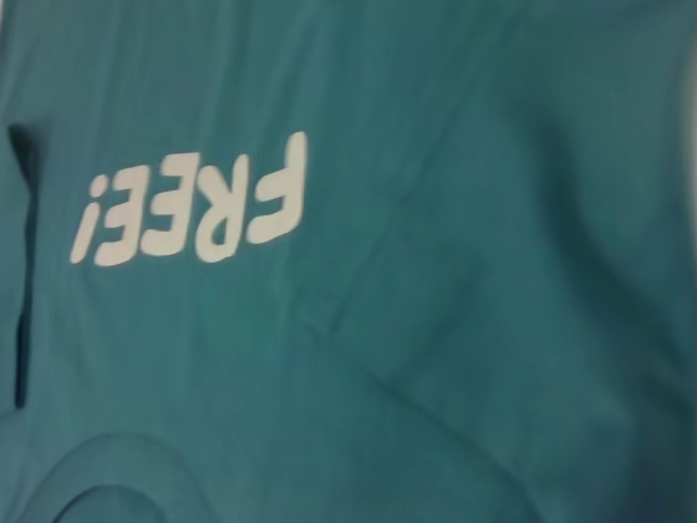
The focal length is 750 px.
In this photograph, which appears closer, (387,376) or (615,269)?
(615,269)

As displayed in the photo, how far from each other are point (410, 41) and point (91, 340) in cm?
22.4

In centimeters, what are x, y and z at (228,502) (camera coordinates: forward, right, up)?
(30.6, -4.8, -9.7)

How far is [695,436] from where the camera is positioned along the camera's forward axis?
0.206 m

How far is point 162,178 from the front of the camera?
0.392m

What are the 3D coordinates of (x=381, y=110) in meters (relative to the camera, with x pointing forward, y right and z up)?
(0.306, 0.013, 0.062)

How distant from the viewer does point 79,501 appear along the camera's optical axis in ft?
1.207

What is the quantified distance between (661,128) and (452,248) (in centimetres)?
7.8

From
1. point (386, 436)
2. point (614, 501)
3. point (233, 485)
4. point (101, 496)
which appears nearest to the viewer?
point (614, 501)

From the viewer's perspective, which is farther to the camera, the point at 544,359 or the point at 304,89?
the point at 304,89

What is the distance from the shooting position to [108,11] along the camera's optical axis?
0.471m

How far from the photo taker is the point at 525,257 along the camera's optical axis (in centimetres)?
24.8

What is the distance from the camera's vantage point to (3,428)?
1.398ft

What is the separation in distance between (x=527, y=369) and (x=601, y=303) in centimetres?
3.1

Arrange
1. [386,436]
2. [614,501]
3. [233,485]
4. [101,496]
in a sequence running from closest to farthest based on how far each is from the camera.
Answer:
[614,501] → [386,436] → [233,485] → [101,496]

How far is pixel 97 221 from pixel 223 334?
13.3cm

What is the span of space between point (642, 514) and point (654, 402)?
3.0 centimetres

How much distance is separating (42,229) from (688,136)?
14.42 inches

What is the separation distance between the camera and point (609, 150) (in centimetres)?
23.8

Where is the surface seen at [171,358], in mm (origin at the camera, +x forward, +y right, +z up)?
(352, -82, -45)

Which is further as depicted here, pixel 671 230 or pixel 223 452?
pixel 223 452

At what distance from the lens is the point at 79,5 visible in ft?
1.635

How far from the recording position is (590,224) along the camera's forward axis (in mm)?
236
